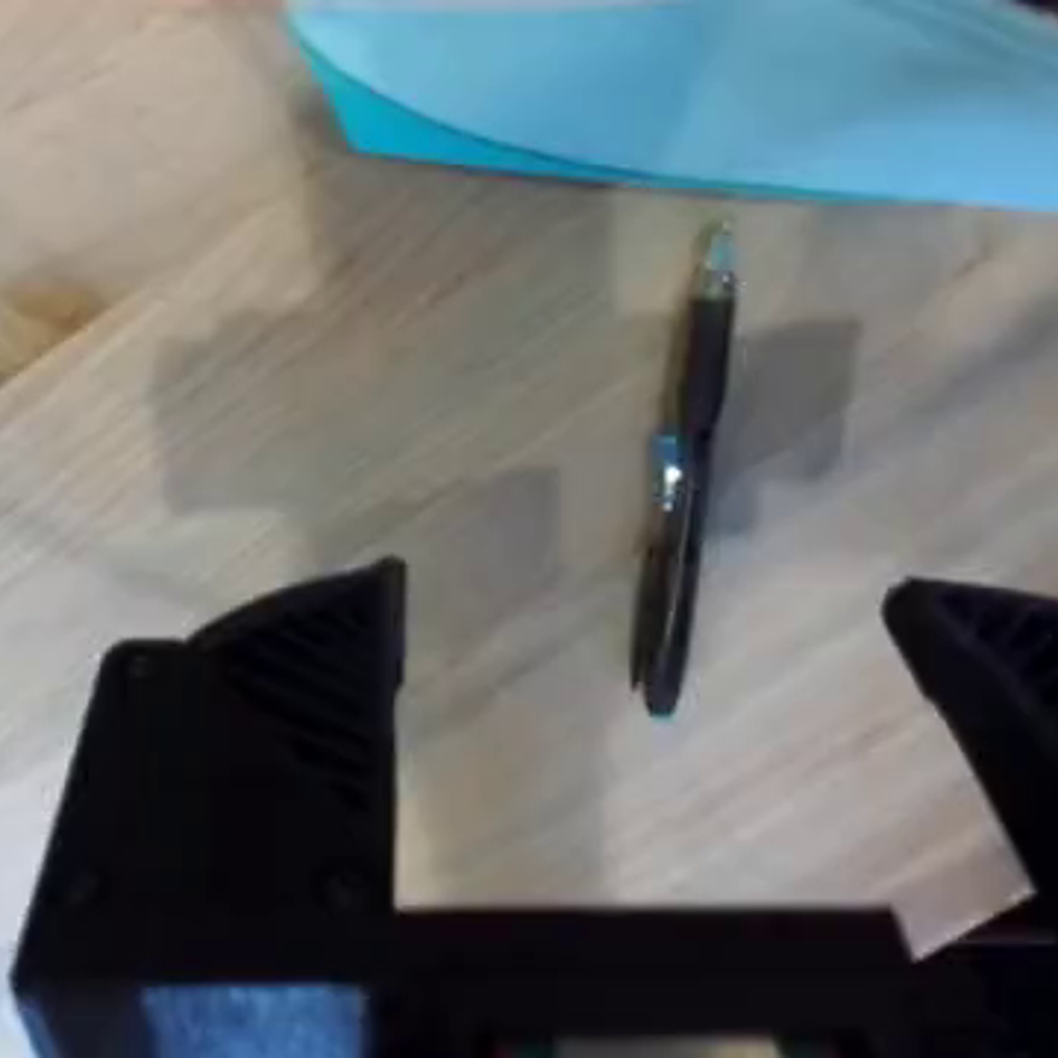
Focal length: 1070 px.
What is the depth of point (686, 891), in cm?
36.1
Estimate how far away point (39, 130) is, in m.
0.250
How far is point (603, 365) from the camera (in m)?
0.289
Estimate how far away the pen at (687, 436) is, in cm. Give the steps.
True span ≈ 13.8 cm
Opposite edges: (647, 708), (719, 228)
Span in pixels = √((719 − 647)² + (708 − 228)²) = 485 px
Depth = focal length × true span / span in pixels = 1070 × 13.8 / 485 = 30.4 cm
